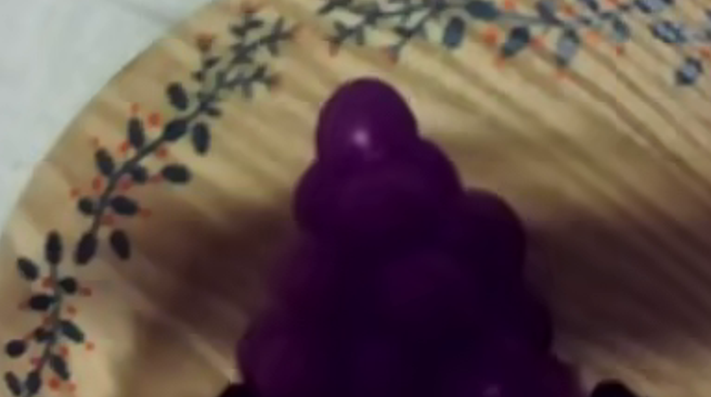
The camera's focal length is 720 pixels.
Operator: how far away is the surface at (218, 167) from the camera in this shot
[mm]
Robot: 177
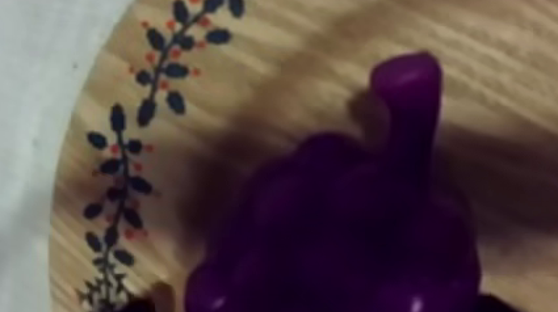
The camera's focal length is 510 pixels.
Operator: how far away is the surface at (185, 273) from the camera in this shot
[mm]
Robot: 167
